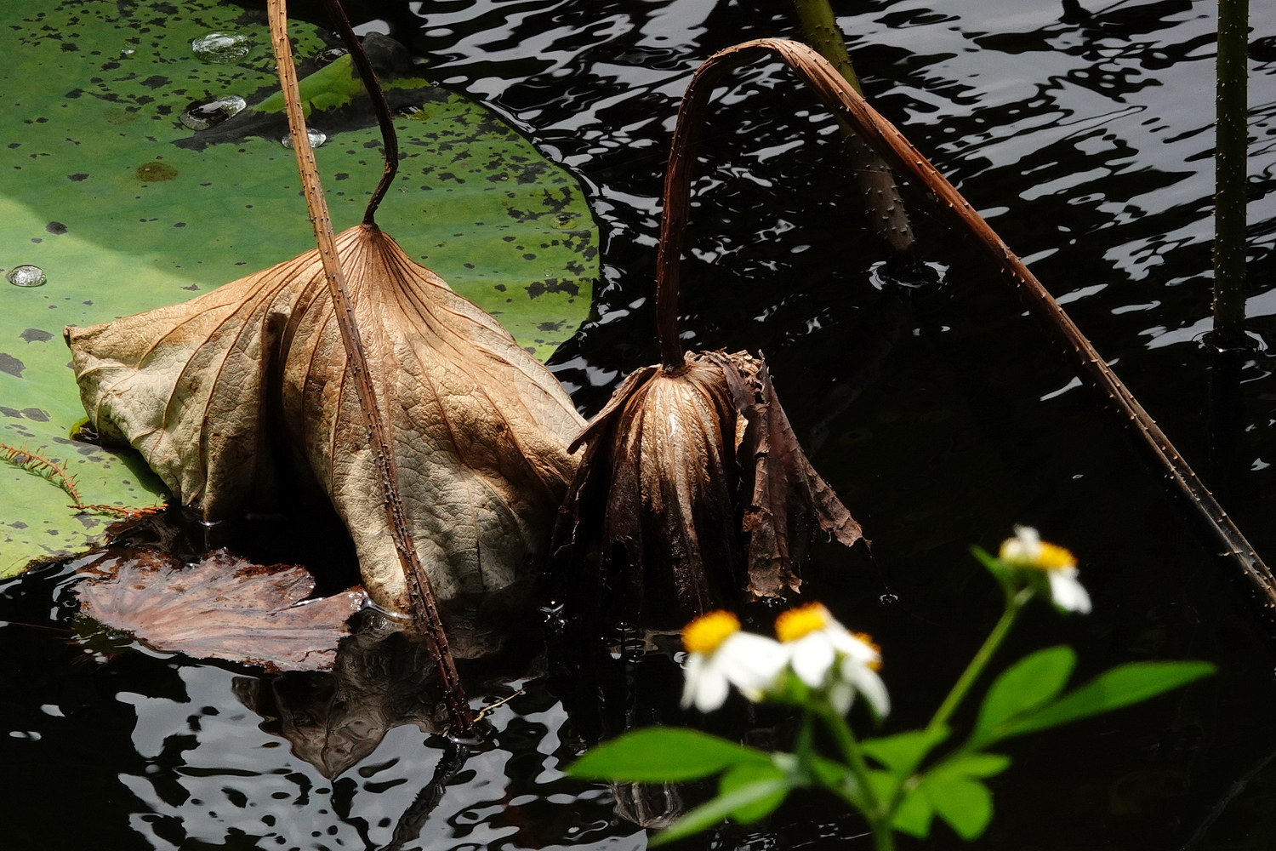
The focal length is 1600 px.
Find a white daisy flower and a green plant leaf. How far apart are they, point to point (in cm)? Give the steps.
White daisy flower: pixel (832, 657), depth ≈ 33.2 cm
Green plant leaf: pixel (1110, 693), depth ≈ 32.3 cm
Difference in the image plane ≈ 5.5 cm
Depth difference = 33.2 - 32.3 = 0.9 cm
Total distance = sqrt(difference in the image plane^2 + depth difference^2) = sqrt(5.5^2 + 0.9^2) = 5.6 cm
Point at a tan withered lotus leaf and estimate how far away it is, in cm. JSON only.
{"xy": [311, 408], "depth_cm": 78.0}
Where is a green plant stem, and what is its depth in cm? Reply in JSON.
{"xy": [980, 659], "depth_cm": 34.2}
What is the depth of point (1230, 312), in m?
0.861
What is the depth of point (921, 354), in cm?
92.5
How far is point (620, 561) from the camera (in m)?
0.713
